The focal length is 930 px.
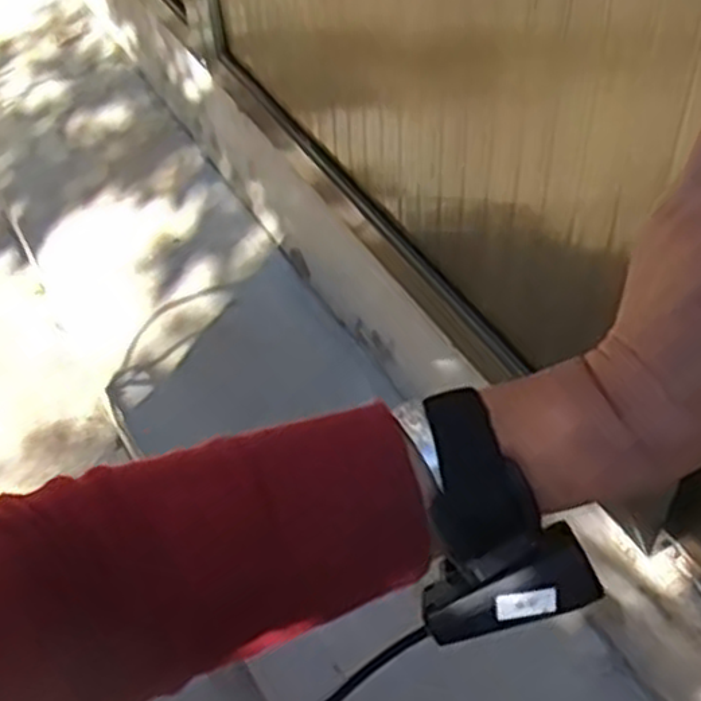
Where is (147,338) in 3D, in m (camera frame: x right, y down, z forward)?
(-0.233, -0.014, 1.045)

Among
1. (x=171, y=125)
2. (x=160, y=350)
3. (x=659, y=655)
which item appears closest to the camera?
(x=659, y=655)

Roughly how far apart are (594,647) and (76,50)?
115.3cm

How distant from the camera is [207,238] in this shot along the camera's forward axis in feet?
3.719

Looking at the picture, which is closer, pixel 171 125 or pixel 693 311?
pixel 693 311

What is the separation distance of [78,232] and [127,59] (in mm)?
333

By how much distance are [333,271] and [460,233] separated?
0.956 ft

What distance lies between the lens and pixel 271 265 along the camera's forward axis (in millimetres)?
1090

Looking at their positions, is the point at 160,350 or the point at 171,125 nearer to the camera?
the point at 160,350

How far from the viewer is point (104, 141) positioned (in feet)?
4.189

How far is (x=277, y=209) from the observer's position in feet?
3.573

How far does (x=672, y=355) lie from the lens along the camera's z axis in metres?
0.330

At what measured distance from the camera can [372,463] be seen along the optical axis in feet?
1.228

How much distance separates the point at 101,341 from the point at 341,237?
50.1cm

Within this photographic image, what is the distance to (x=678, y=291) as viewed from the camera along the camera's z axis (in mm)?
332

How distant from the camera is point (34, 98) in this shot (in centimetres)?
136.0

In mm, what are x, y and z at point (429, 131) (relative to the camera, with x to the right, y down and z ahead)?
(105, -302, 1285)

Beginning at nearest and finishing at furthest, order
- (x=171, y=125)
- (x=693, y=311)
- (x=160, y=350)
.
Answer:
(x=693, y=311) → (x=160, y=350) → (x=171, y=125)

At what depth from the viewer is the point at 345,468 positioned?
372 mm

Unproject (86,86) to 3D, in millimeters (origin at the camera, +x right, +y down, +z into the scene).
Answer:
(-396, -394, 1365)

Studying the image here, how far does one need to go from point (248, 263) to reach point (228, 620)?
790 mm

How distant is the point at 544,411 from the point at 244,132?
816mm
